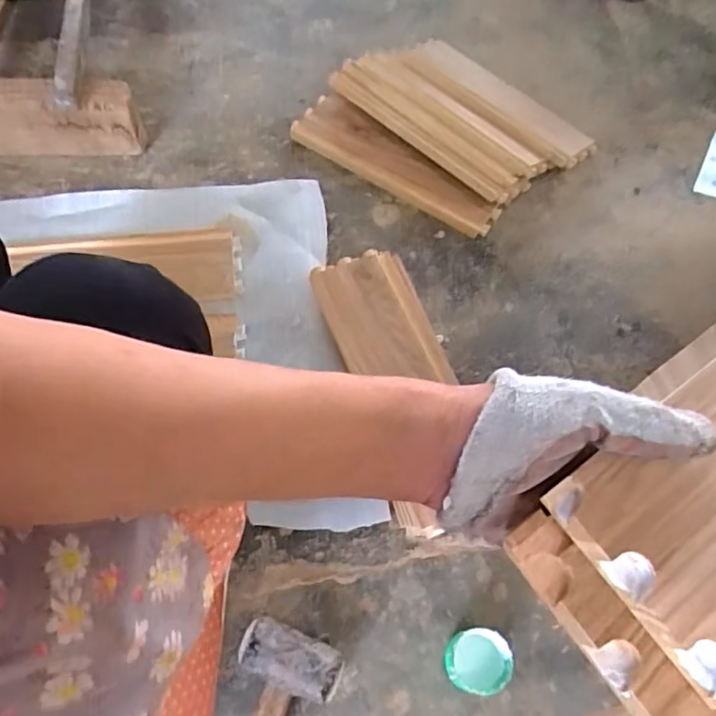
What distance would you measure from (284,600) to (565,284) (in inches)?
23.71

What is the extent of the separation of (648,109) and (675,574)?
41.64 inches

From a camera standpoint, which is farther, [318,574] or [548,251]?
[548,251]

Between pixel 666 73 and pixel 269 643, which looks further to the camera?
pixel 666 73

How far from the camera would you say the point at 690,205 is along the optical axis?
0.94 meters

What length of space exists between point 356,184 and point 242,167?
0.20 meters

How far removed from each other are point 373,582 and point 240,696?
190mm

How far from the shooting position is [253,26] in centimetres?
110.0

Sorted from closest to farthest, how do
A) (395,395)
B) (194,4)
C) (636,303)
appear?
(395,395), (636,303), (194,4)

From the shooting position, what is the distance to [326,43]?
3.601ft

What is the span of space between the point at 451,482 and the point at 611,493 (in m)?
0.07

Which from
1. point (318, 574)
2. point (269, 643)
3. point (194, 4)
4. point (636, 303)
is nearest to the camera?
point (269, 643)

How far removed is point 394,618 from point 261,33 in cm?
103.3

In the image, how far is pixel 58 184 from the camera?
3.006ft

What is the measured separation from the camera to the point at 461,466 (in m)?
0.24

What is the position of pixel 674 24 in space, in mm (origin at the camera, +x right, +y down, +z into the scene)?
(661, -697, 1205)

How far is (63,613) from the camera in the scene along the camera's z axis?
0.25 metres

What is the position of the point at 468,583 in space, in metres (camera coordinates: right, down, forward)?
(0.135, 0.274, 0.701)

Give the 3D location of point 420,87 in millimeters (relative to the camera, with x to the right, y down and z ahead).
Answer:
(110, -475, 1012)

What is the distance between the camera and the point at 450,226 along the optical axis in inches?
36.77

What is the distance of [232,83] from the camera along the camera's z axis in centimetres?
110.1

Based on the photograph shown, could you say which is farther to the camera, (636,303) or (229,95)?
(229,95)

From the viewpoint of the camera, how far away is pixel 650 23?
1220mm
